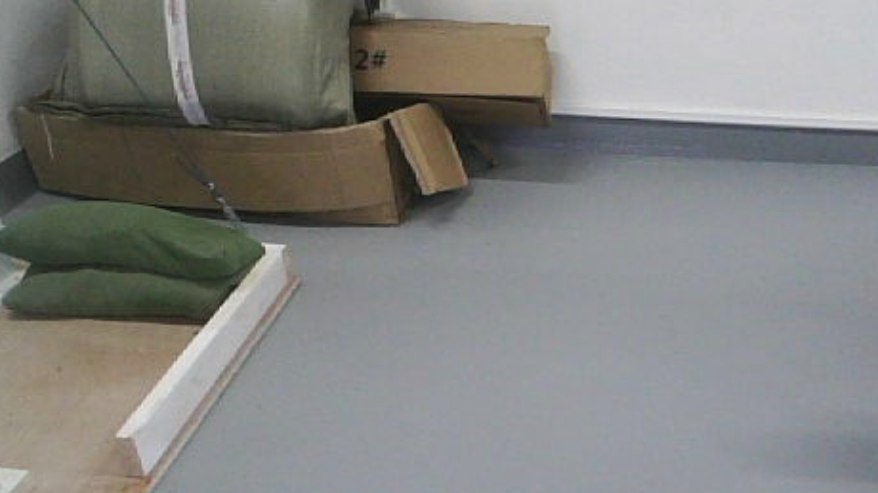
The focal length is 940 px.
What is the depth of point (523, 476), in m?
1.545
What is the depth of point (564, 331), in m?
1.934
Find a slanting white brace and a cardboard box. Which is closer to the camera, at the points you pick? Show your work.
Slanting white brace: pixel (12, 484), depth ~ 144.0 cm
Cardboard box: pixel (487, 73), depth ~ 238.9 cm
Depths: 144.0 < 238.9
Answer: slanting white brace
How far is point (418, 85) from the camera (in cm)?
240.1
